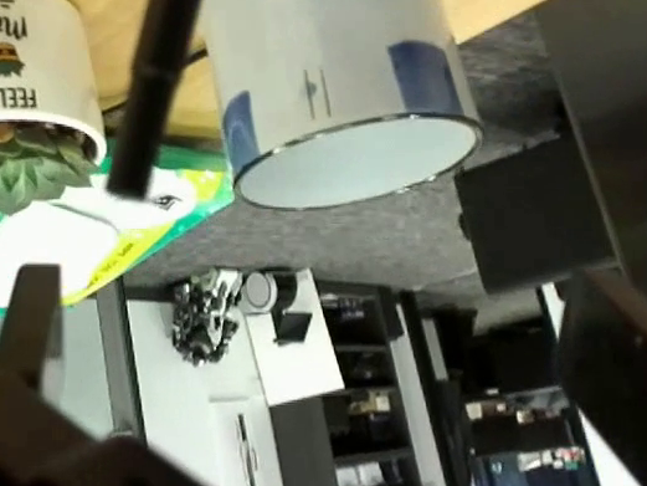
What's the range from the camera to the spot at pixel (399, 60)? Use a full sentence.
The z-distance from the camera to the spot at pixel (399, 60) is 24.4 cm.
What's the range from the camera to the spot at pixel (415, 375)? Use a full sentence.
The z-distance from the camera to the spot at pixel (415, 375) is 569.3 cm.
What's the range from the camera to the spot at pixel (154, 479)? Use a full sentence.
The z-distance from the camera to the spot at pixel (154, 479) is 9.0 cm.
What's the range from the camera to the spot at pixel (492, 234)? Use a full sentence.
The z-distance from the camera to the spot at pixel (492, 234) is 346.7 cm.
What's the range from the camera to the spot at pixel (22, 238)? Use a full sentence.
The z-distance from the camera to the spot at pixel (22, 238) is 48.1 cm.
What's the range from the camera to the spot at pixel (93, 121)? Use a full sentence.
The z-distance from the camera to the spot at pixel (93, 121) is 30.5 cm.
